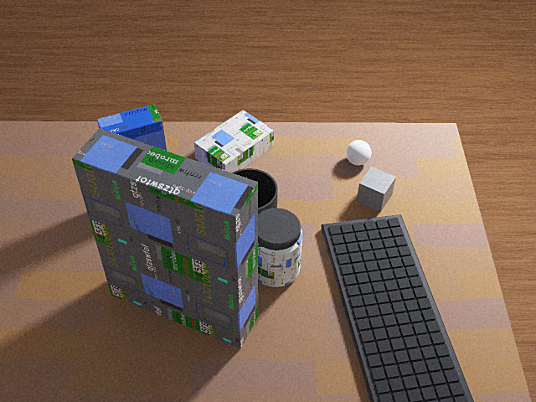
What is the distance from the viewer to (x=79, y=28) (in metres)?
2.471

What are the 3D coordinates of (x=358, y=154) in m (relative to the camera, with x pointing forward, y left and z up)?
(1.158, -0.151, 0.078)

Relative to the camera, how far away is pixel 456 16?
100.07 inches

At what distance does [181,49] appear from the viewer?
239.2cm

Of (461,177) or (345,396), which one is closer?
(345,396)

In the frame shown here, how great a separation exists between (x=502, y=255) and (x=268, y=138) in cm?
91.5

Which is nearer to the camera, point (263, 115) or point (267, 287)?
point (267, 287)

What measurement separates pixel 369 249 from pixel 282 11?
1696mm

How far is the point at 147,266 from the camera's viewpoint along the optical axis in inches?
35.44

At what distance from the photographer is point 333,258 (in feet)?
3.409

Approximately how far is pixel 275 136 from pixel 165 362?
18.55 inches

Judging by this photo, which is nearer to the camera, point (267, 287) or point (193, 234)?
point (193, 234)

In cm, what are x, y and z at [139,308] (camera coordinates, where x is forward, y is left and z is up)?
(99.4, 18.5, -15.5)

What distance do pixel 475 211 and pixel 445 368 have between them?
0.307 m

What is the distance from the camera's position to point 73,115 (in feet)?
7.092

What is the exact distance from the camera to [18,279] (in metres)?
1.026

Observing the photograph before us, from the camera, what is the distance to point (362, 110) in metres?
2.193
